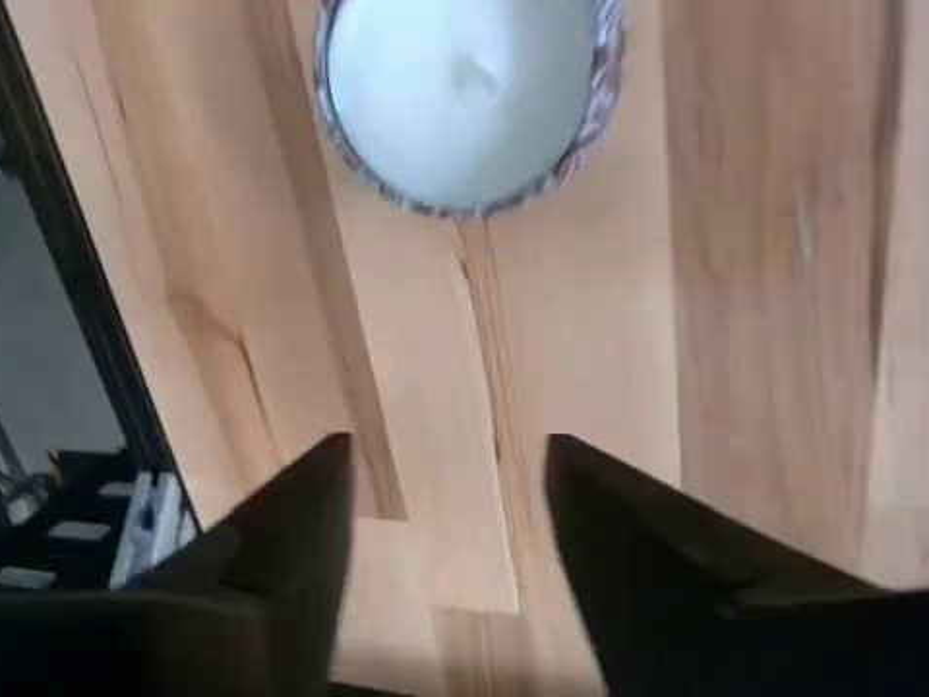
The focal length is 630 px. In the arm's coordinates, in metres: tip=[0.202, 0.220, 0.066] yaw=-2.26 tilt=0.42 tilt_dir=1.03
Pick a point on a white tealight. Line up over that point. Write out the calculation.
White tealight: at (459, 74)
Going straight down, the gripper lands at: (551, 315)
Error right in the picture ≈ -0.017 m
Error up in the picture ≈ 0.061 m
Picture right, in the arm's axes = (cos(yaw), sin(yaw)) = (cos(-2.26), sin(-2.26)) = (-0.636, -0.772)
Picture up, in the arm's axes = (-sin(yaw), cos(yaw)) = (0.772, -0.636)
Move = error right · picture right + error up · picture up = -0.017 · (-0.636, -0.772) + 0.061 · (0.772, -0.636) = (0.058, -0.026) m
Target = tip + move = (0.202, 0.220) + (0.058, -0.026) = (0.260, 0.194) m
Length of the move = √(0.058² + (-0.026)²) = 0.064 m
Lined up before moving (within 0.02 m)? 0.064 ≥ 0.02, so no
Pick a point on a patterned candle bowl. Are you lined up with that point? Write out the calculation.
Patterned candle bowl: at (606, 80)
Going straight down, the gripper lands at: (551, 315)
Error right in the picture ≈ 0.011 m
Error up in the picture ≈ 0.061 m
Picture right, in the arm's axes = (cos(yaw), sin(yaw)) = (cos(-2.26), sin(-2.26)) = (-0.636, -0.772)
Picture up, in the arm's axes = (-sin(yaw), cos(yaw)) = (0.772, -0.636)
Move = error right · picture right + error up · picture up = 0.011 · (-0.636, -0.772) + 0.061 · (0.772, -0.636) = (0.040, -0.047) m
Target = tip + move = (0.202, 0.220) + (0.040, -0.047) = (0.242, 0.173) m
Length of the move = √(0.040² + (-0.047)²) = 0.062 m
Lined up (within 0.02 m)? 0.062 ≥ 0.02, so no
